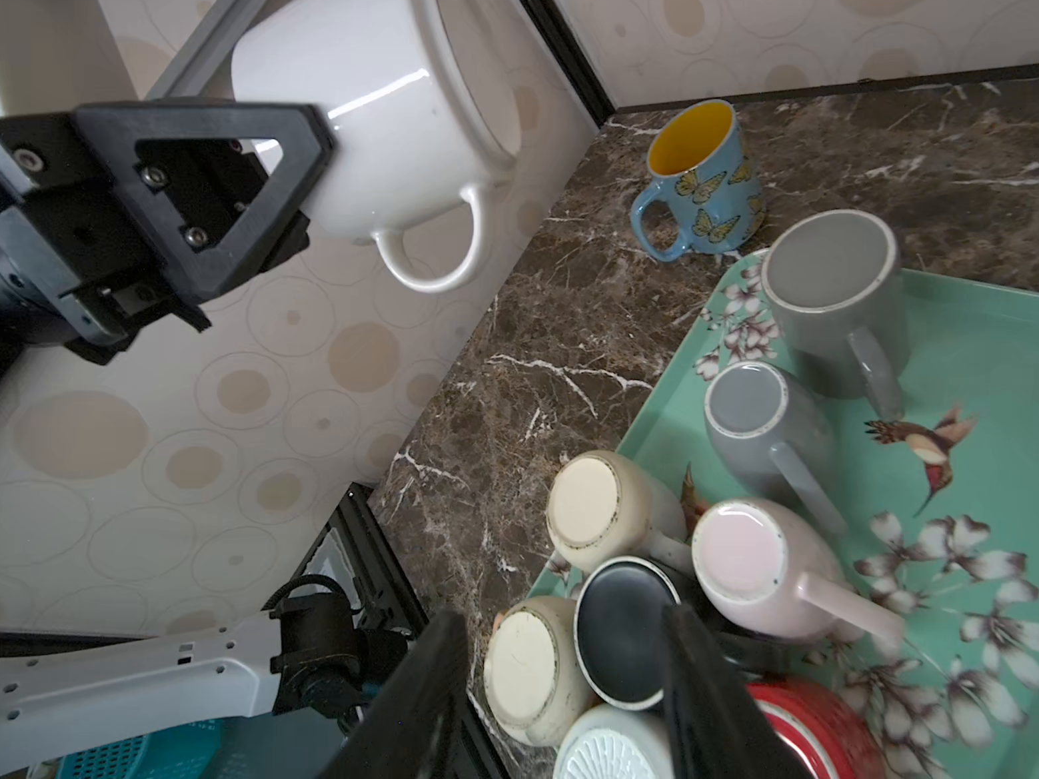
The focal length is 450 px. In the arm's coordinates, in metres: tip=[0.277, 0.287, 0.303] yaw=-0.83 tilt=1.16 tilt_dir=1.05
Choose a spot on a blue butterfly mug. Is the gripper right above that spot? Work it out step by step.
Blue butterfly mug: at (699, 186)
Spot straight below the gripper: (807, 681)
Gap right in the image ~ 0.018 m, after correcting for the viewing angle (in raw pixels, the point is left of the landing spot)
Gap up in the image ~ 0.356 m
Image right, in the arm's axes = (cos(yaw), sin(yaw)) = (cos(-0.83), sin(-0.83)) = (0.675, -0.738)
Image up, in the arm's axes = (-sin(yaw), cos(yaw)) = (0.738, 0.675)
Move = gap right * image right + gap up * image up = 0.018 * (0.675, -0.738) + 0.356 * (0.738, 0.675) = (0.275, 0.227) m
Target = tip + move = (0.277, 0.287) + (0.275, 0.227) = (0.552, 0.514) m
Length of the move = sqrt(0.275**2 + 0.227**2) = 0.357 m
Lined up (within 0.02 m)? 0.357 >= 0.02, so no
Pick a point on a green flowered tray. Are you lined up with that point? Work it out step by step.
Green flowered tray: at (1032, 430)
Spot straight below the gripper: (807, 681)
Gap right in the image ~ 0.158 m
Gap up in the image ~ 0.124 m
Image right, in the arm's axes = (cos(yaw), sin(yaw)) = (cos(-0.83), sin(-0.83)) = (0.675, -0.738)
Image up, in the arm's axes = (-sin(yaw), cos(yaw)) = (0.738, 0.675)
Move = gap right * image right + gap up * image up = 0.158 * (0.675, -0.738) + 0.124 * (0.738, 0.675) = (0.198, -0.033) m
Target = tip + move = (0.277, 0.287) + (0.198, -0.033) = (0.475, 0.254) m
Length of the move = sqrt(0.198**2 + (-0.033)**2) = 0.201 m
Lined up (within 0.02 m)? 0.201 >= 0.02, so no
